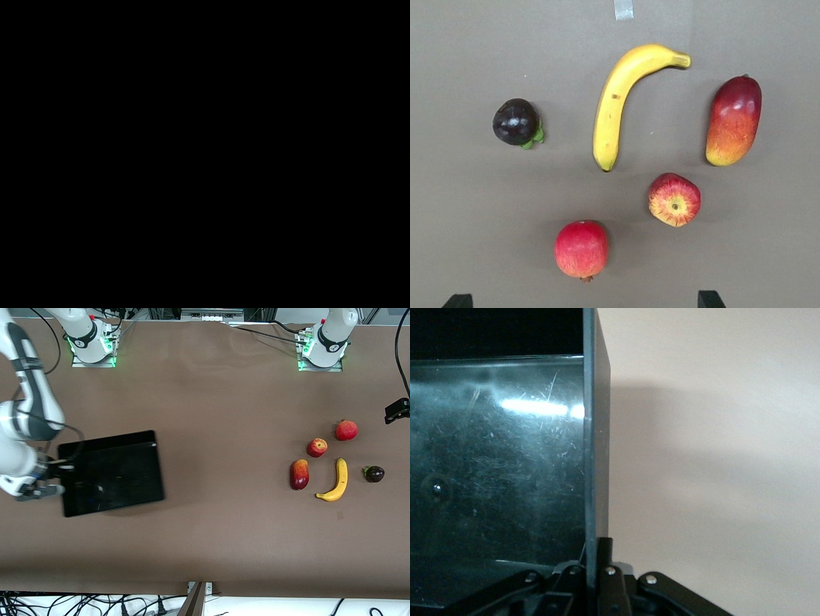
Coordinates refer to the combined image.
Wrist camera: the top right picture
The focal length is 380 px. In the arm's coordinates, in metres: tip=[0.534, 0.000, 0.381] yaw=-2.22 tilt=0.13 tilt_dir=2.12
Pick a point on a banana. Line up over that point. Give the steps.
Banana: pixel (613, 102)
Spot straight below the gripper: (617, 147)
Error right in the image ≈ -0.004 m
Error up in the image ≈ 0.061 m
Image right, in the arm's axes = (cos(yaw), sin(yaw)) = (cos(-2.22), sin(-2.22)) = (-0.605, -0.797)
Image up, in the arm's axes = (-sin(yaw), cos(yaw)) = (0.797, -0.605)
Move = error right × image right + error up × image up = -0.004 × (-0.605, -0.797) + 0.061 × (0.797, -0.605) = (0.051, -0.034) m
New position = tip + move = (0.534, 0.000) + (0.051, -0.034) = (0.585, -0.034) m
Distance to move = √(0.051² + (-0.034)²) = 0.061 m
Lined up before moving (within 0.02 m)? 0.061 ≥ 0.02, so no
